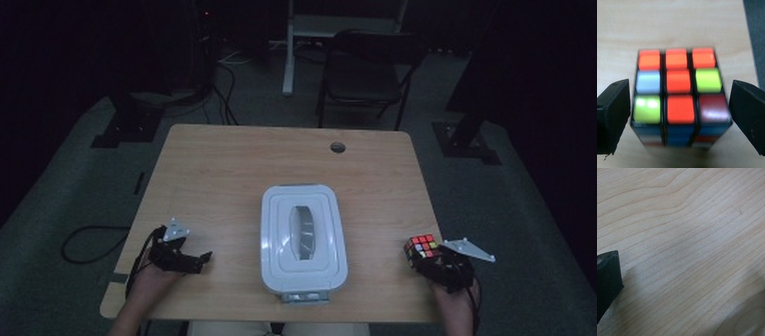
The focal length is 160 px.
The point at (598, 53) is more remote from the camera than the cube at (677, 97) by 9.7 centimetres.
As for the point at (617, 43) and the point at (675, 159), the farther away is the point at (617, 43).
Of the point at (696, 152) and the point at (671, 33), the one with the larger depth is the point at (671, 33).
